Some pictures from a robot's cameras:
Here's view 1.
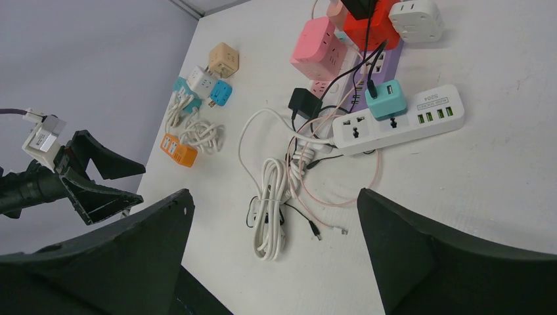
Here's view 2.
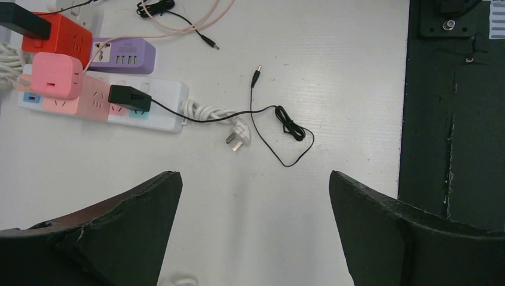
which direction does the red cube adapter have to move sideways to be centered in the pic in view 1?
left
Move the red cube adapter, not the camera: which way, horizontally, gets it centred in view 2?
right
